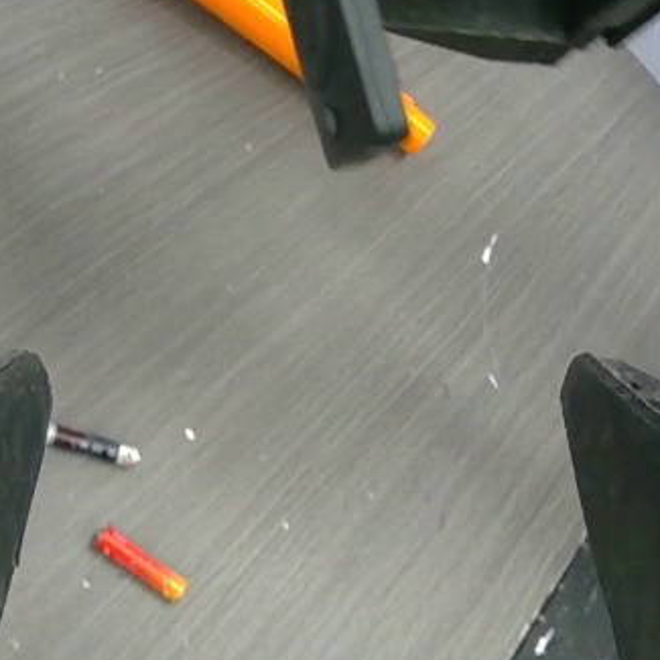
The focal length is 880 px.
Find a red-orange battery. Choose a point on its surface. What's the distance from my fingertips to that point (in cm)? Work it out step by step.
Where the fingertips would meet: at (318, 376), depth ~ 14.9 cm
Red-orange battery: at (112, 545), depth ~ 37.0 cm
Forward = object depth - fingertip depth = 37.0 - 14.9 = 22.1 cm
Right of the fingertips ~ -9.2 cm
Down from the fingertips ~ 9.9 cm
Distance = sqrt(forward**2 + right**2 + down**2) = sqrt(22.1**2 + (-9.2)**2 + 9.9**2) = 25.9 cm
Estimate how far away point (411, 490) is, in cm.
45.4
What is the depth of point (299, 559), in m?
0.410
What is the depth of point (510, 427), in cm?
50.0
